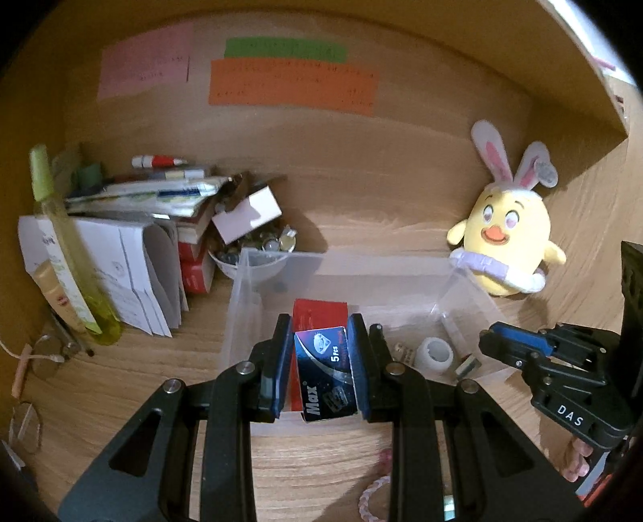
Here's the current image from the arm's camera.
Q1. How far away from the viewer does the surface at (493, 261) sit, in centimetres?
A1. 28 centimetres

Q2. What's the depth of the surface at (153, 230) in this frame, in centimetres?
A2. 17 centimetres

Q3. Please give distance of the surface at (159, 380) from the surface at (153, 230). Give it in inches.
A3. 6 inches

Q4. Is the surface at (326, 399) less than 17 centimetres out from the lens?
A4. yes

